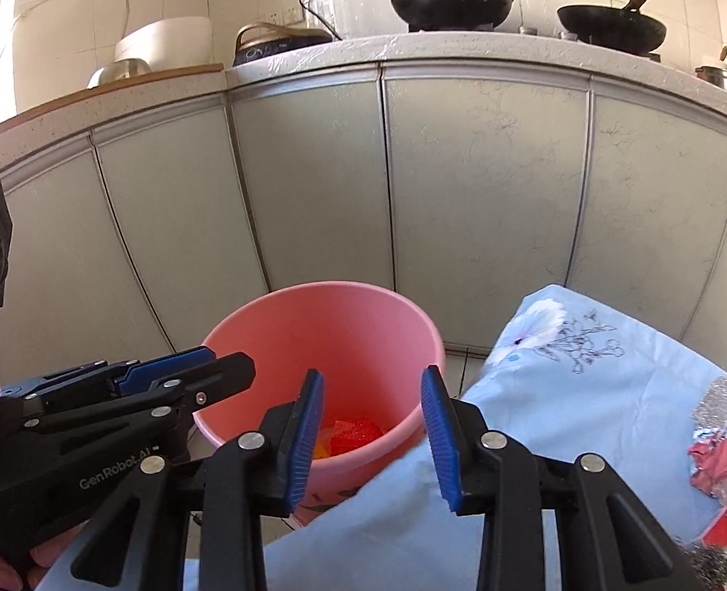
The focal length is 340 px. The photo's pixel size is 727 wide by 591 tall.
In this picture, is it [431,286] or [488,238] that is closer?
[488,238]

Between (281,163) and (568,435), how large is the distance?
744 millimetres

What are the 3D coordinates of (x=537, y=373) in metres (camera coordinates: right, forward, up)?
(0.136, 0.236, -0.061)

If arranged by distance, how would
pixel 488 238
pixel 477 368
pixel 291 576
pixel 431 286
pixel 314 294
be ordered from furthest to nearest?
pixel 477 368
pixel 431 286
pixel 488 238
pixel 314 294
pixel 291 576

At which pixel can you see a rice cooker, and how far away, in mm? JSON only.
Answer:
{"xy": [283, 45], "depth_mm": 680}

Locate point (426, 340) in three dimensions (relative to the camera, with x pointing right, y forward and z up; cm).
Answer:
(5.5, 29.4, -4.0)

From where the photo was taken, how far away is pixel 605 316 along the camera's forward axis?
267mm

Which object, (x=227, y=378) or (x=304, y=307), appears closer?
(x=227, y=378)

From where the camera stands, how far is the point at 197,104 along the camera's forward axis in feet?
1.921

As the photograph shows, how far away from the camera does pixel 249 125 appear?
2.261 ft

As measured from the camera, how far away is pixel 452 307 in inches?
30.94

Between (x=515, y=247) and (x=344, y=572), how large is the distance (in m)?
0.651

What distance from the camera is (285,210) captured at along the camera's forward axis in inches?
31.22

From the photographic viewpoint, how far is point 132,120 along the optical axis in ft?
1.480

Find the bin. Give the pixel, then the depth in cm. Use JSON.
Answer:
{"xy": [327, 334], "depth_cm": 38.9}

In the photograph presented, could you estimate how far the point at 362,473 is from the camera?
0.207 m

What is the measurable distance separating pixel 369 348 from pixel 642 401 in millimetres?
288

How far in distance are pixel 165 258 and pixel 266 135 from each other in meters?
0.352

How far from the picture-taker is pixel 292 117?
0.647 meters
